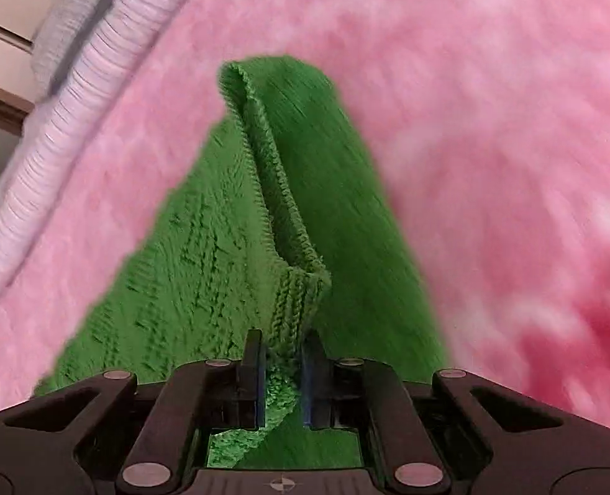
- Which is further into the scene, the point at (582,105) or the point at (58,258)?
- Farther: the point at (58,258)
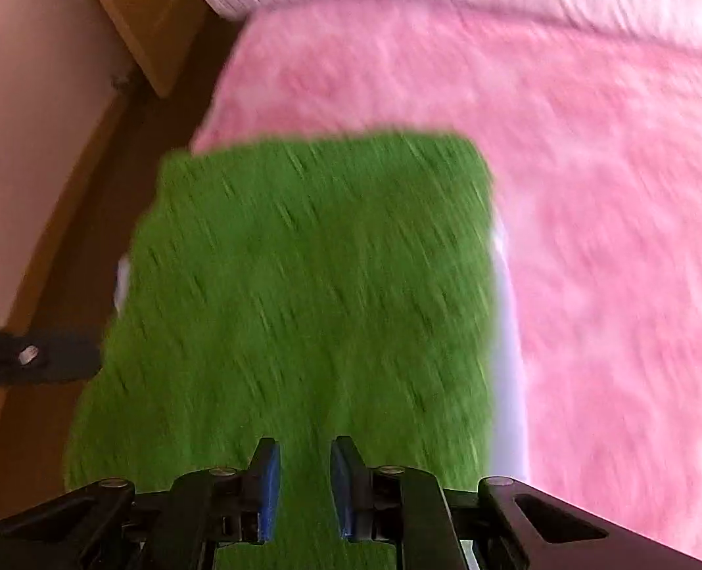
- Which is further into the scene, the point at (465,244) or the point at (227,112)?
- Farther: the point at (227,112)
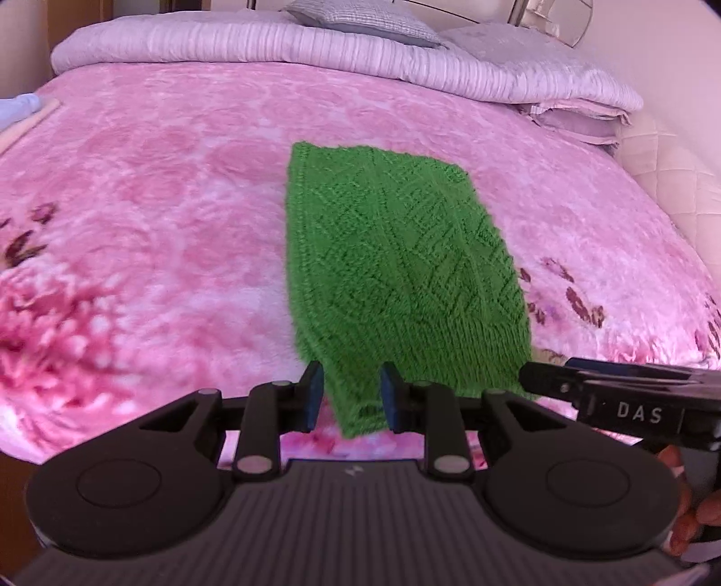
- Which is further into the scene, the point at (542,428) or the point at (247,55)?
- Farther: the point at (247,55)
